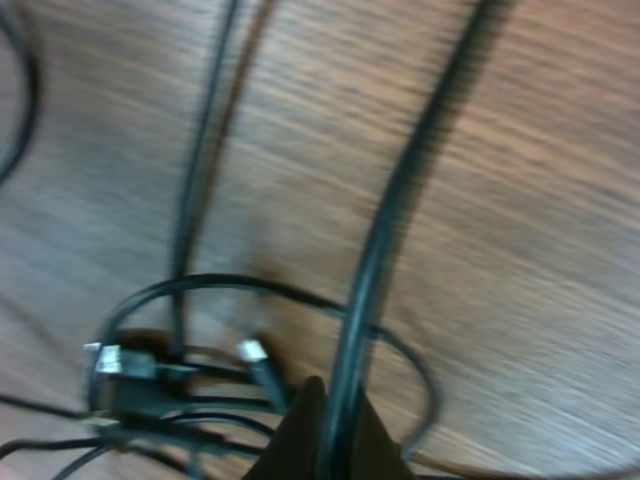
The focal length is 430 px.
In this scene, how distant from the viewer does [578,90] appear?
0.102 meters

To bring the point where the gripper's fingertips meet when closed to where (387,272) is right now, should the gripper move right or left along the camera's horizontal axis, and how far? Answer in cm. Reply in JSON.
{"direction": "right", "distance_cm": 1.8}

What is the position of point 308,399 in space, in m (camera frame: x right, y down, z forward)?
(-0.002, 0.029, 0.080)

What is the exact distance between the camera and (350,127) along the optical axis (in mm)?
120

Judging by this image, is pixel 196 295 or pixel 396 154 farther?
pixel 196 295

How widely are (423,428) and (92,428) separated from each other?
0.453 feet

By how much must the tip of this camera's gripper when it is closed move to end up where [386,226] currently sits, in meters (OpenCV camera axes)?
(0.017, -0.039, 0.031)

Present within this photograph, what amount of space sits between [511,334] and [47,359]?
7.25 inches

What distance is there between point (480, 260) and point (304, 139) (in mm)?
61

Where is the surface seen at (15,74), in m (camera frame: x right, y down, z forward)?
(-0.100, -0.055, 0.144)

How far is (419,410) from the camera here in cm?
14.4

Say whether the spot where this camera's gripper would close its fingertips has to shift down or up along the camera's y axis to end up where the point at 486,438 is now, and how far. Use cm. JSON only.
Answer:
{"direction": "down", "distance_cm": 3.1}

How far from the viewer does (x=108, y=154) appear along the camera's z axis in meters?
0.144

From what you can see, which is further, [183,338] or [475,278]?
[183,338]

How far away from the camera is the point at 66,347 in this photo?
0.180m

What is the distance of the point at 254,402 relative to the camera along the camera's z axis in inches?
6.37

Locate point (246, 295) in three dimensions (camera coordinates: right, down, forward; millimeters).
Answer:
(-25, 19, 148)

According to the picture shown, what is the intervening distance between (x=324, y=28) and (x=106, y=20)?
68 mm

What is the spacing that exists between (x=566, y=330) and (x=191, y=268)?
12.0 cm

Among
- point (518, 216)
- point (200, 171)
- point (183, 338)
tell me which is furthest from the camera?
point (183, 338)

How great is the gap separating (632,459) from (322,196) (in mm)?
125

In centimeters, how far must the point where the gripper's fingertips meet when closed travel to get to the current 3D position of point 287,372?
6.2

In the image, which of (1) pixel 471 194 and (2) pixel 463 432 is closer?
(1) pixel 471 194

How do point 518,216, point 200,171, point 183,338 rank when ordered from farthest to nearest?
point 183,338 → point 200,171 → point 518,216

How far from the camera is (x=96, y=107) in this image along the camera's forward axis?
0.140 metres

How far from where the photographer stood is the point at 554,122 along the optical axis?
106mm

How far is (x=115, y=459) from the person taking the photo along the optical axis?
19.6cm
